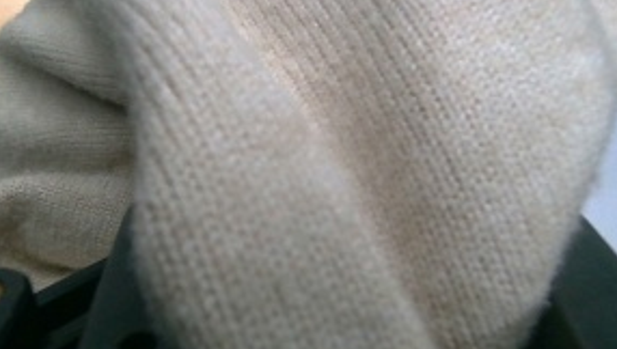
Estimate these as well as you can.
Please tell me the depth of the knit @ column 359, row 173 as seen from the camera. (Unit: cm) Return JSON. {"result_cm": 6.7}
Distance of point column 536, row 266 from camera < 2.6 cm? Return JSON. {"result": false}
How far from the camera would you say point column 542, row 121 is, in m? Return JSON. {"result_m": 0.068}
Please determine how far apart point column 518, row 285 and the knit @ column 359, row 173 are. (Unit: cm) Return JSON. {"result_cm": 2.6}
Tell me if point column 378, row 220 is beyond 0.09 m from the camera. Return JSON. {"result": false}
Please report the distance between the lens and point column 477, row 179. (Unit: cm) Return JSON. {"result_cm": 6.4}
